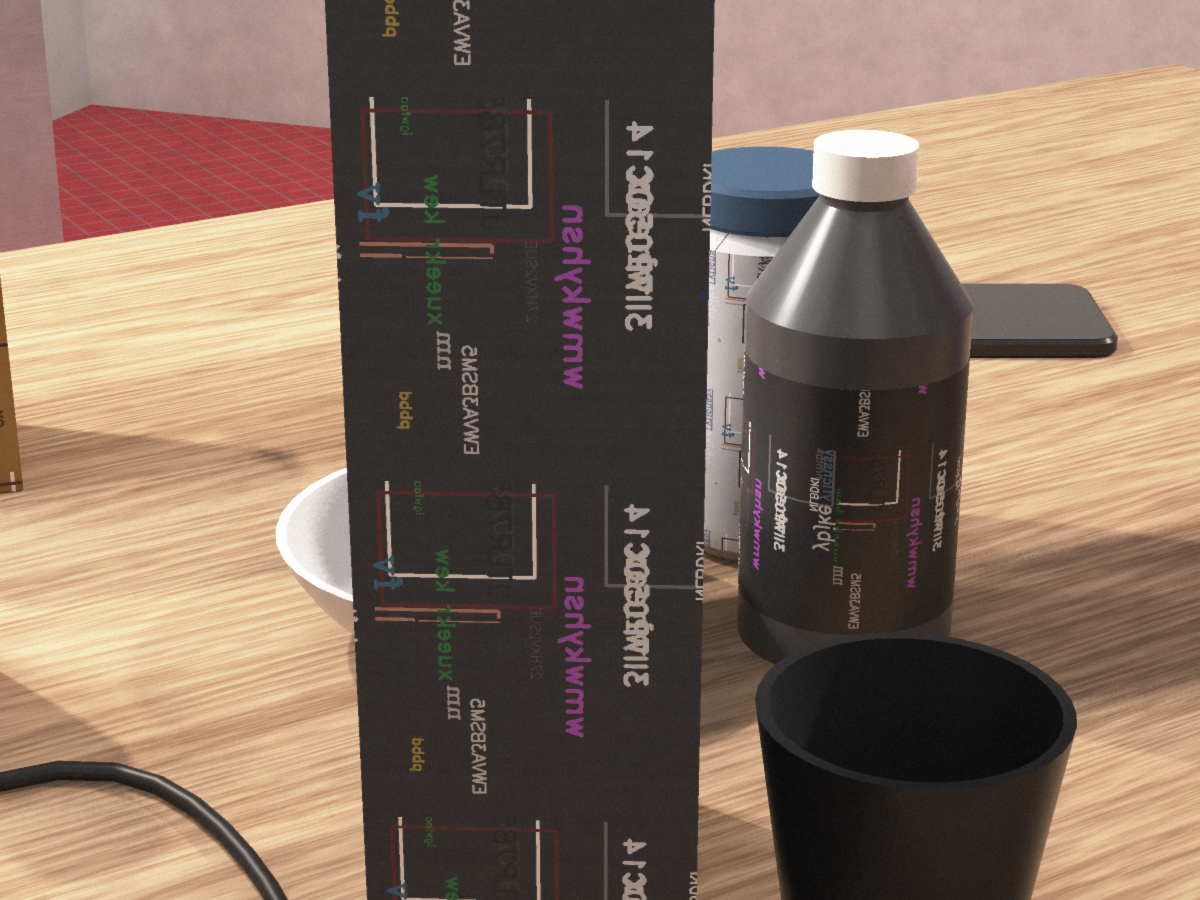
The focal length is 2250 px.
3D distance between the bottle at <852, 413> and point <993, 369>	29.1 cm
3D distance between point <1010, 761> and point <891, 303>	15.7 cm
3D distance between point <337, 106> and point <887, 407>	32.6 cm
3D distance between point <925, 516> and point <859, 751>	13.3 cm
